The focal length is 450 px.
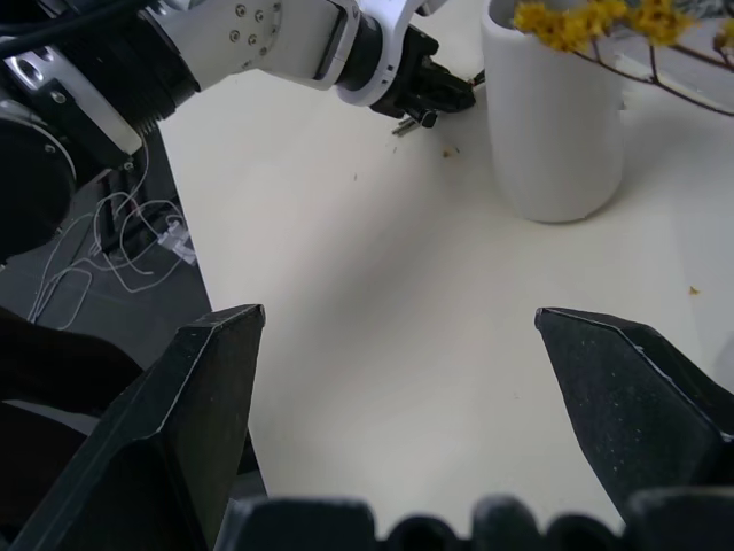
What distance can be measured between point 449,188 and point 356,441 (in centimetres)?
20.2

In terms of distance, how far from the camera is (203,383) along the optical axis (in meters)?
0.068

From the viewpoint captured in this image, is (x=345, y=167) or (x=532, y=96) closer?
(x=532, y=96)

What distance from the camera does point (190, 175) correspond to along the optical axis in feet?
1.652

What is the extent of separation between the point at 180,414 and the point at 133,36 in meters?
0.216

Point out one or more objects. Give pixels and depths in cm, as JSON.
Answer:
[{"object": "tapered vase", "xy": [556, 138], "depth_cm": 25.5}]

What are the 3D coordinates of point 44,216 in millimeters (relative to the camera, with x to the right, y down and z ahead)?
(-156, -29, 221)

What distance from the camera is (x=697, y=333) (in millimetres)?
251

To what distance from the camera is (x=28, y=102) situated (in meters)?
0.205

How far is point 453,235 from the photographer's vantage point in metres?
0.338

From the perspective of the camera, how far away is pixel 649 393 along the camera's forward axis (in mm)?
67

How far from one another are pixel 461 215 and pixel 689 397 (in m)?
0.291

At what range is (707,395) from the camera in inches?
2.45

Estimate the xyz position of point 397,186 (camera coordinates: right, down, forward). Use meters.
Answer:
(0.031, -0.074, 0.381)

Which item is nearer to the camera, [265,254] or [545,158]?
[545,158]

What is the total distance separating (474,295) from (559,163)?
0.326 ft

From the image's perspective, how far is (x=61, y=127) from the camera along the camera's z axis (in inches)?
8.38

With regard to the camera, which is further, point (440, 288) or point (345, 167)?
point (345, 167)
